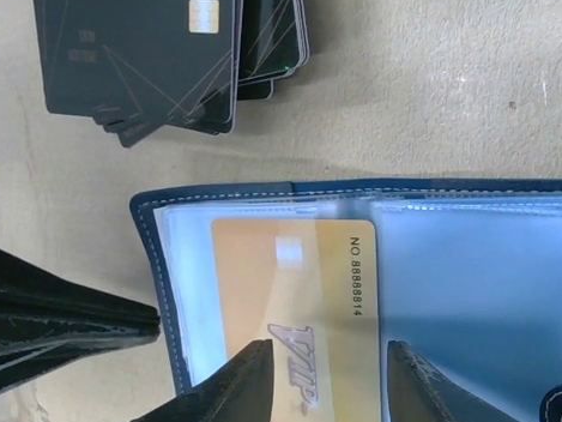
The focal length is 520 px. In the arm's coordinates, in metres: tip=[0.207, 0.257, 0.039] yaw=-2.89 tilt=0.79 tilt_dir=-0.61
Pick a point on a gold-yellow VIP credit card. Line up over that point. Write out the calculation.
Gold-yellow VIP credit card: pixel (294, 264)
Going straight down, the gripper lands at: (356, 339)
Error right in the image ≈ -0.020 m
Error up in the image ≈ 0.023 m
Image right, in the arm's axes = (cos(yaw), sin(yaw)) = (cos(-2.89), sin(-2.89)) = (-0.969, -0.249)
Image up, in the arm's axes = (-sin(yaw), cos(yaw)) = (0.249, -0.969)
Move = error right · image right + error up · image up = -0.020 · (-0.969, -0.249) + 0.023 · (0.249, -0.969) = (0.025, -0.017) m
Goal = tip + move = (0.207, 0.257) + (0.025, -0.017) = (0.232, 0.240) m
Distance to move = √(0.025² + (-0.017)²) = 0.030 m
Lined up before the move (within 0.02 m)? 0.030 ≥ 0.02, so no
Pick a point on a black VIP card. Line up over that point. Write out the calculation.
Black VIP card: pixel (136, 26)
Going straight down, the gripper lands at: (356, 339)
Error right in the image ≈ -0.066 m
Error up in the image ≈ 0.093 m
Image right, in the arm's axes = (cos(yaw), sin(yaw)) = (cos(-2.89), sin(-2.89)) = (-0.969, -0.249)
Image up, in the arm's axes = (-sin(yaw), cos(yaw)) = (0.249, -0.969)
Move = error right · image right + error up · image up = -0.066 · (-0.969, -0.249) + 0.093 · (0.249, -0.969) = (0.087, -0.074) m
Goal = tip + move = (0.207, 0.257) + (0.087, -0.074) = (0.294, 0.183) m
Distance to move = √(0.087² + (-0.074)²) = 0.114 m
Lined up before the move (within 0.02 m)? 0.114 ≥ 0.02, so no
